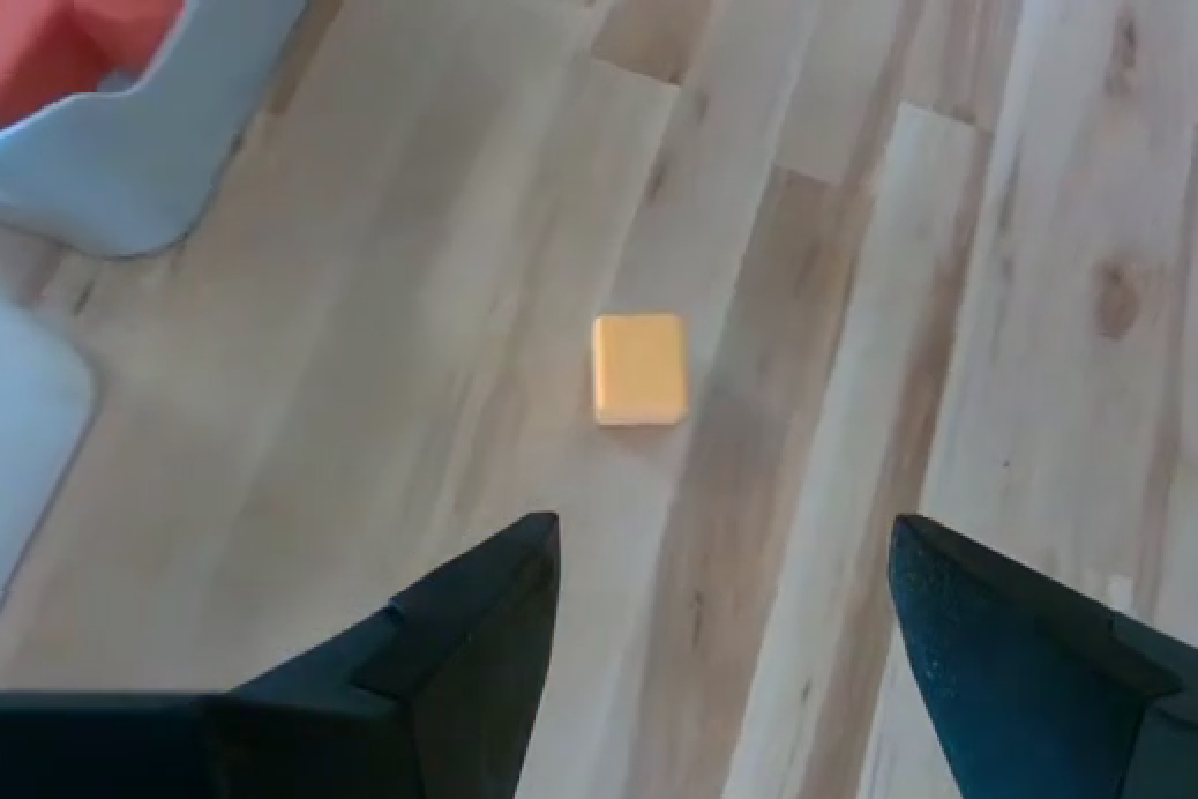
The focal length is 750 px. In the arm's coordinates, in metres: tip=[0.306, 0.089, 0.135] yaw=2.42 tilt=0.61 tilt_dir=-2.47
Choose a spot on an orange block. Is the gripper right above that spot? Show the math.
Orange block: pixel (640, 368)
Where the gripper would land: (649, 589)
Gap right in the picture ≈ -0.006 m
Gap up in the picture ≈ 0.068 m
Picture right, in the arm's axes = (cos(yaw), sin(yaw)) = (cos(2.42), sin(2.42)) = (-0.751, 0.661)
Picture up, in the arm's axes = (-sin(yaw), cos(yaw)) = (-0.661, -0.751)
Move = gap right × picture right + gap up × picture up = -0.006 × (-0.751, 0.661) + 0.068 × (-0.661, -0.751) = (-0.040, -0.055) m
Goal = tip + move = (0.306, 0.089) + (-0.040, -0.055) = (0.266, 0.034) m
Length of the move = √((-0.040)² + (-0.055)²) = 0.068 m
Lined up (within 0.02 m)? 0.068 ≥ 0.02, so no
